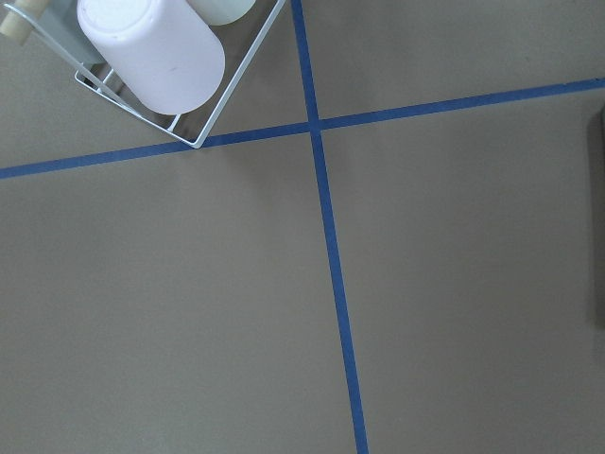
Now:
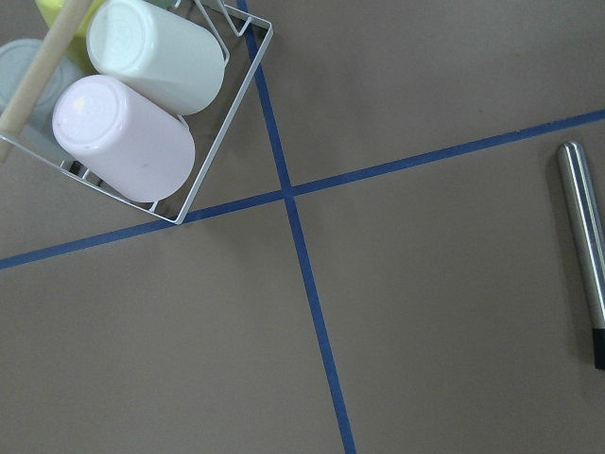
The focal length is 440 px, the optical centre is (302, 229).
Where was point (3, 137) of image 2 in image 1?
[23, 14]
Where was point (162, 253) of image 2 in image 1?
[177, 176]
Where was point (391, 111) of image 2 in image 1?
[433, 48]
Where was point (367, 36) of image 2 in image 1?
out of view
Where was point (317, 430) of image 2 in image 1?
[322, 370]
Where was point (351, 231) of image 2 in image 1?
[377, 172]
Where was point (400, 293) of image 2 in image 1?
[421, 241]
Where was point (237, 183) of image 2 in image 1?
[262, 110]
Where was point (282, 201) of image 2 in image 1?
[307, 135]
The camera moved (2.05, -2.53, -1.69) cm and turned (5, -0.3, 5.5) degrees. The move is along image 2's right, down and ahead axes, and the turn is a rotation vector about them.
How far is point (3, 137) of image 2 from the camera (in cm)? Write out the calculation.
Same point in image 1: (23, 14)
Lens distortion: small
Without the rotation = (23, 14) rotated by (-5, 0.3, -5.5) degrees = (19, 86)
Shift in y = 86 - 137 = -51 px
Pixels from centre = 86 - 229 = -143 px
Depth = (focal length * move down - pixels from centre * move ahead) / shift = (440 * (-2.53) - (-143) * (-1.69)) / (-51) = (-1113.2 - 241.67) / (-51) = -1354.87 / (-51) = 26.6 cm
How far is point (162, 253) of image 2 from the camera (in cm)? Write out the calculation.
Same point in image 1: (177, 176)
Lens distortion: small
Without the rotation = (177, 176) rotated by (-5, 0.3, -5.5) degrees = (178, 227)
Shift in y = 227 - 253 = -26 px
Pixels from centre = 227 - 229 = -2 px
Depth = (focal length * move down - pixels from centre * move ahead) / shift = (440 * (-2.53) - (-2) * (-1.69)) / (-26) = (-1113.2 - 3.38) / (-26) = -1116.58 / (-26) = 42.9 cm
